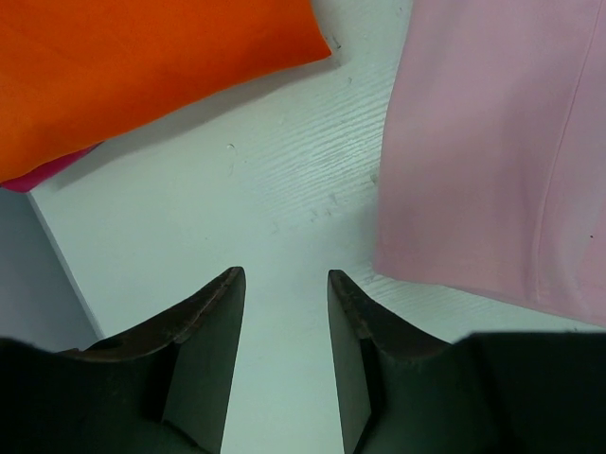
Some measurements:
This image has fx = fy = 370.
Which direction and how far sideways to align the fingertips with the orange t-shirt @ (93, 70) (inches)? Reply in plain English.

To line the gripper up with the orange t-shirt @ (93, 70), it needs to move 4.2 inches left.

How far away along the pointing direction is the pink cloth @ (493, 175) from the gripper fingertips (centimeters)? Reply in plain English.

The forward offset of the pink cloth @ (493, 175) from the gripper's fingertips along the approach axis is 8.5 centimeters.

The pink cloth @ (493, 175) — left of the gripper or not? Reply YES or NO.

NO.

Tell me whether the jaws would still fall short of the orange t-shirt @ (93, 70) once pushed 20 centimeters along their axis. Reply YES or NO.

NO.

